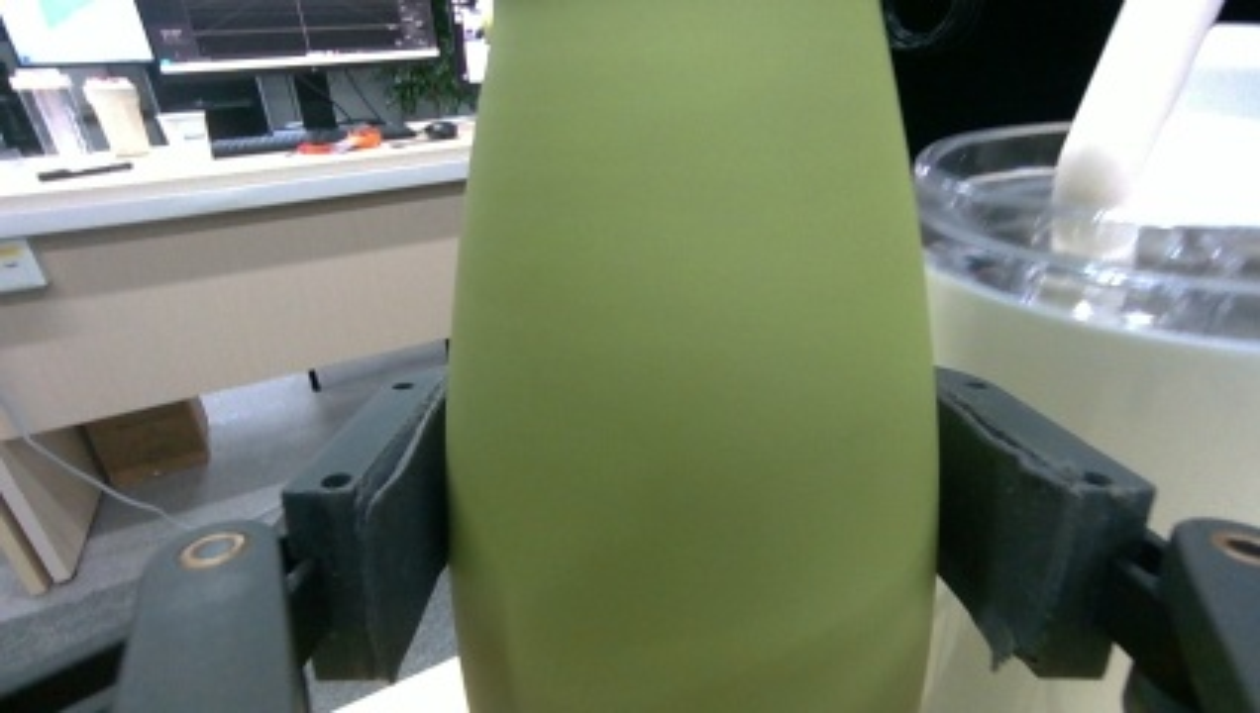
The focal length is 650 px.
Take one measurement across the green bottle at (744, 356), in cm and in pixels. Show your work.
Actual size ≈ 5.6 cm
Endpoints: (453, 356), (931, 356)
Size in pixels = 931 − 453 = 478 px
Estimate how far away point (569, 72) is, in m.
0.065
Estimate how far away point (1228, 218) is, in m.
0.099
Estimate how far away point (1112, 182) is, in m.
0.102
